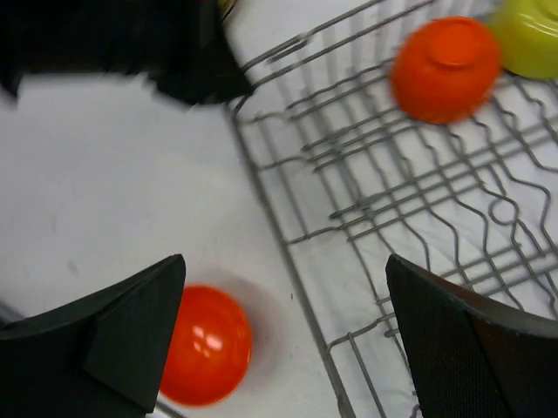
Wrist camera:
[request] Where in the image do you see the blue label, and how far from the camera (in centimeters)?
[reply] I can't find the blue label in this picture.
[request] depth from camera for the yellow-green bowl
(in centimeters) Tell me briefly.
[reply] 31.9 cm, roughly.
